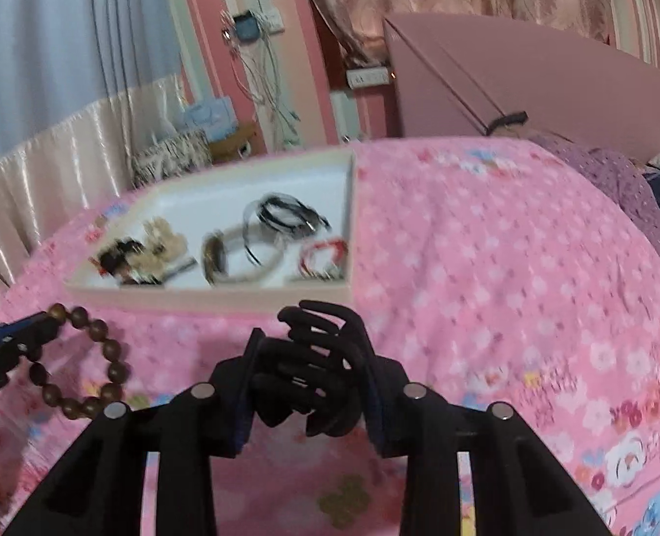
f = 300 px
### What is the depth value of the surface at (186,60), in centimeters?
86.2

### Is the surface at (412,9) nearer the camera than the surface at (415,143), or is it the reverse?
surface at (415,143)

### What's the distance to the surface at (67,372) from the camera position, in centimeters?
19.5

